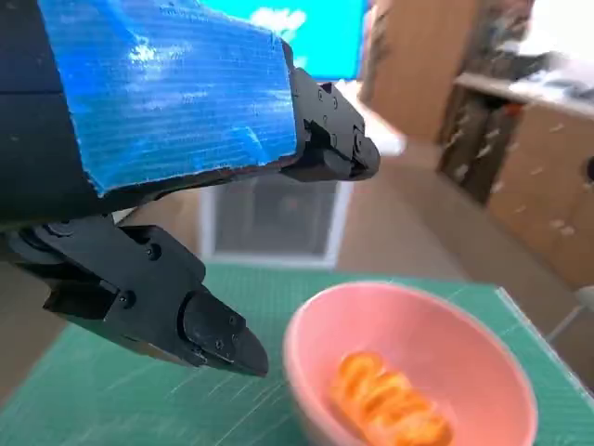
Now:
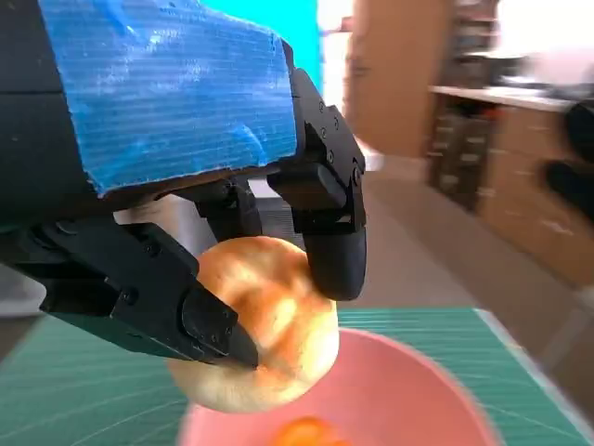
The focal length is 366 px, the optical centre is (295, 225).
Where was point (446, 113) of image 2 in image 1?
[467, 105]
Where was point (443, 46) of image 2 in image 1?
[470, 36]
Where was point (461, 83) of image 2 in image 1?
[485, 76]
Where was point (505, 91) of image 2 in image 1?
[528, 88]
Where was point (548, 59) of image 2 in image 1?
[572, 59]
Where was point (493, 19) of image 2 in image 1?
[525, 12]
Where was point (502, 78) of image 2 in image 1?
[526, 75]
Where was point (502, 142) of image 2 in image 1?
[519, 140]
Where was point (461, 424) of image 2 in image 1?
[494, 364]
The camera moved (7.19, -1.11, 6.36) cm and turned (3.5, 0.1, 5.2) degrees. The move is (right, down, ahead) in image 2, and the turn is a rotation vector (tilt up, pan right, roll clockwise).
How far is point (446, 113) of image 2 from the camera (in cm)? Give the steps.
Match in image 1: (467, 105)
Lens distortion: small
Without the rotation = (467, 105) rotated by (-3.5, -0.1, -5.2) degrees = (453, 115)
Disparity in x = 453 - 446 = 7 px, too small to triangulate
Depth: about 303.1 cm
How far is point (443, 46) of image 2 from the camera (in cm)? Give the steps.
Match in image 1: (470, 36)
Lens distortion: small
Without the rotation = (470, 36) rotated by (-3.5, -0.1, -5.2) degrees = (448, 49)
Disparity in x = 448 - 443 = 5 px, too small to triangulate
Depth: about 309.3 cm
